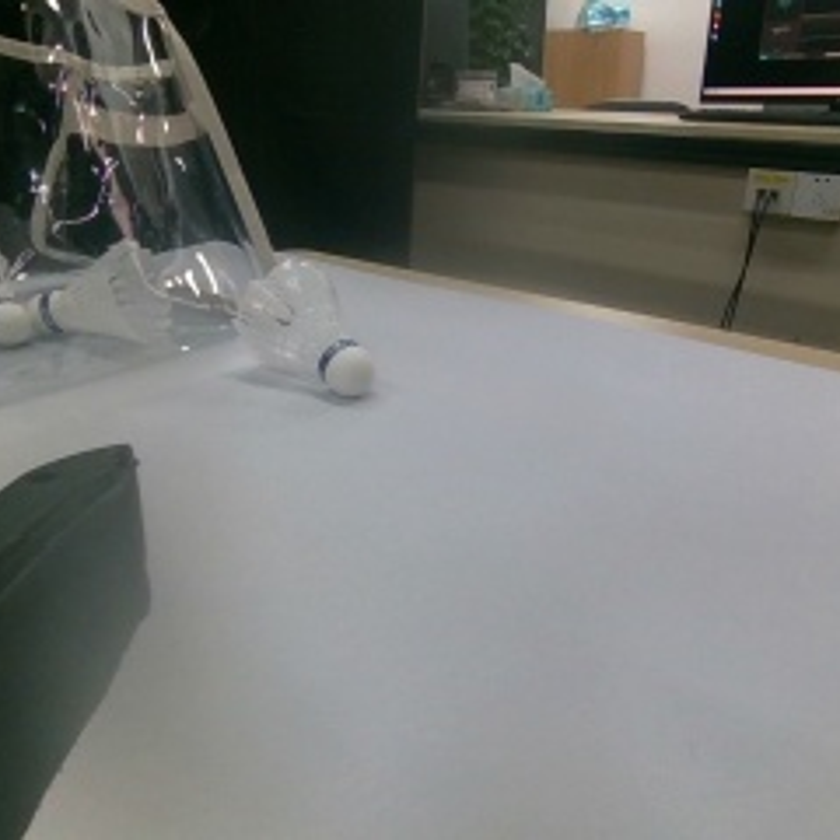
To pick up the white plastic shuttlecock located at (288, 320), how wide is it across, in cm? 4.6 cm.
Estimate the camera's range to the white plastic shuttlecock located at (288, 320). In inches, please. 15.4 in.
